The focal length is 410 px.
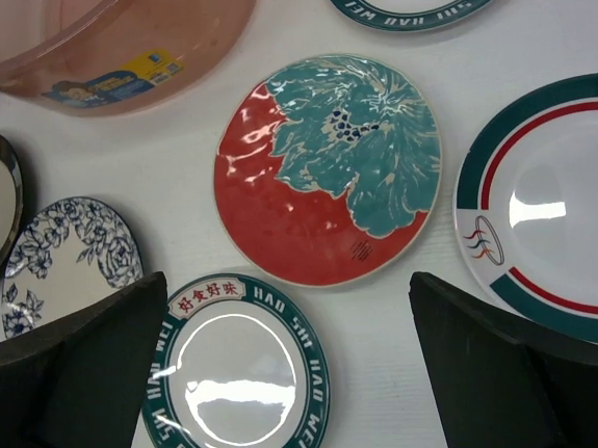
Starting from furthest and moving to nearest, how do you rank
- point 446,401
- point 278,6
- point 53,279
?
point 53,279
point 278,6
point 446,401

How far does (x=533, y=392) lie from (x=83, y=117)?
1.797ft

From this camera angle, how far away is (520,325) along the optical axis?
9.4 centimetres

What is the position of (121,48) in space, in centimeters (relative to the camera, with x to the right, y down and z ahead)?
(-15.1, -14.9, 34.0)

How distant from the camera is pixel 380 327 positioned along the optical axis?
0.346m

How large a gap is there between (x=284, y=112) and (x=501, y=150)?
0.632 ft

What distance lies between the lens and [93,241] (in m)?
0.466

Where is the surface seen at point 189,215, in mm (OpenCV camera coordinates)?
(-115, -9, 428)

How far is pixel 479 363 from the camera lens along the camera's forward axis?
9.6cm

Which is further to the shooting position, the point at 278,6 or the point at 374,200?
the point at 278,6

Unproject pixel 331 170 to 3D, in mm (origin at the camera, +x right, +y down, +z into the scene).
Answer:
(29, -48, 371)

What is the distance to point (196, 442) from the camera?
381 millimetres

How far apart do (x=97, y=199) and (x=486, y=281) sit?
1.383ft

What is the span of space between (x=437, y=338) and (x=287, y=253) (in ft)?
0.810

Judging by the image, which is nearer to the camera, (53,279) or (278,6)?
(278,6)

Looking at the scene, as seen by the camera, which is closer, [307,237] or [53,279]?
[307,237]

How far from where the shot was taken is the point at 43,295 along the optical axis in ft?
1.587

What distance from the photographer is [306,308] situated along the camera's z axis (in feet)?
1.216

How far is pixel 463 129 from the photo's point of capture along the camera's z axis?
0.345 m

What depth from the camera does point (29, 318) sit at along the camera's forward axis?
482 mm

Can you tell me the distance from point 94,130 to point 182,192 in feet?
0.532

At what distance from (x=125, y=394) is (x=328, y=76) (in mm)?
332

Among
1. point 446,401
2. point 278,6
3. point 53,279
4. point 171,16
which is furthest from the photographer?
point 53,279
